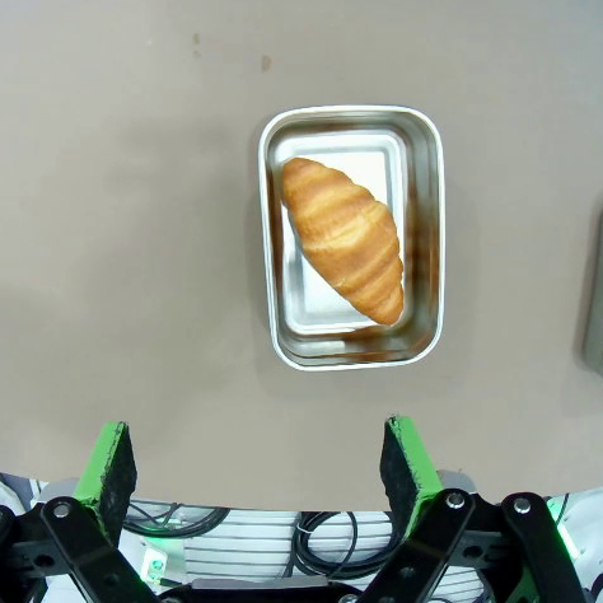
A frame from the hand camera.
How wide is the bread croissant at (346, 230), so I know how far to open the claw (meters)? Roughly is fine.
Best guess: 0.07 meters.
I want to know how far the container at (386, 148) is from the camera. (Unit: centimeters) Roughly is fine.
That's 33 centimeters.
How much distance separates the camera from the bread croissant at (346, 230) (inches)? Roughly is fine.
It's 12 inches away.
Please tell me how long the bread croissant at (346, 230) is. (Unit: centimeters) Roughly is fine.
Maybe 13 centimeters.
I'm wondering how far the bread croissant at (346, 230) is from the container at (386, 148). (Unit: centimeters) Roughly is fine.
Somewhere around 9 centimeters.
